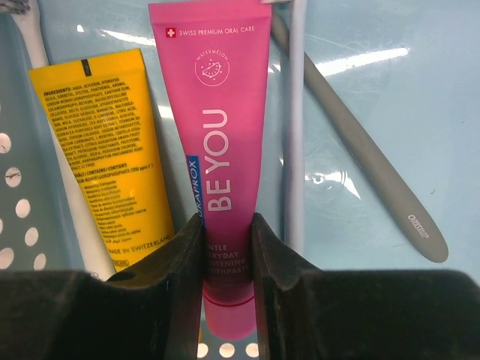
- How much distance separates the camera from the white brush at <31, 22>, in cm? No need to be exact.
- 11 cm
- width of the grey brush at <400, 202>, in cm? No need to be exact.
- 1 cm
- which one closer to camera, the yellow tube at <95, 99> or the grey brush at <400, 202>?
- the yellow tube
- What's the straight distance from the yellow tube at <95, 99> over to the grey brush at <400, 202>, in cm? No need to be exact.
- 15 cm
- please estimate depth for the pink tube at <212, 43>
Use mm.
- 110 mm
